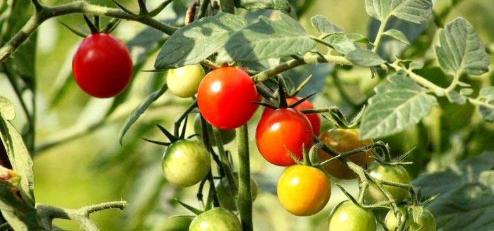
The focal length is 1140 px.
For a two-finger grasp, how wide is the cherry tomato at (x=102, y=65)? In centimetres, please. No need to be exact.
3 centimetres.

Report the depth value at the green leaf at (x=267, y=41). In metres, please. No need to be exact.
0.45 metres.

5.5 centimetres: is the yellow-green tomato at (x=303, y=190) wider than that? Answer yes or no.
No.

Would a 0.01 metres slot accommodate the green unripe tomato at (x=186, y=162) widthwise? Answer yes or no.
No.

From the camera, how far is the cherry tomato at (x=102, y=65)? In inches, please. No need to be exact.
23 inches.

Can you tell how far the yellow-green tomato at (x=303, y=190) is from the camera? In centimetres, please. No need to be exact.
49 centimetres.

